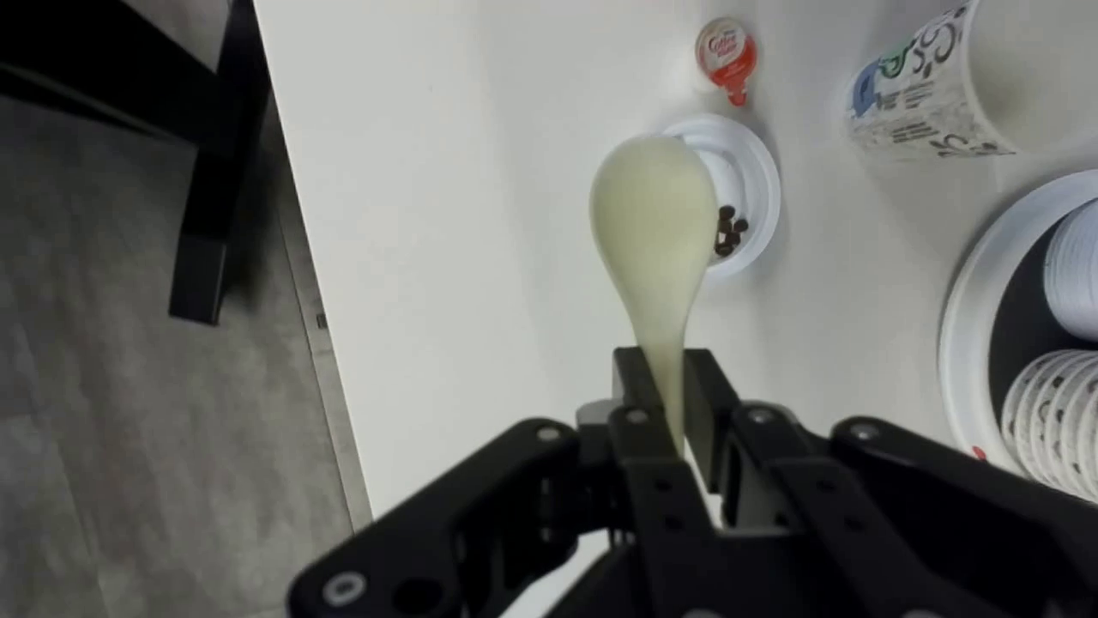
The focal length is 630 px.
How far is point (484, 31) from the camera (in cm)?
34.5
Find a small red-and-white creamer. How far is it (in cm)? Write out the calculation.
Pixel: (724, 50)
Opposite edges: (708, 79), (753, 40)
Span in the image = sqrt((753 - 708)**2 + (79 - 40)**2) = 60 px
Real span ~ 3.2 cm
Distance = focal length * real span / span in the image = 630 * 3.2 / 60 = 33.6 cm
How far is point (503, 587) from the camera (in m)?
0.11
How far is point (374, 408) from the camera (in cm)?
35.5
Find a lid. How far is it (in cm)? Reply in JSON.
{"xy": [768, 202], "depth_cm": 37.6}
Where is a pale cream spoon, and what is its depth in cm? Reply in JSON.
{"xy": [653, 196], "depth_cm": 17.3}
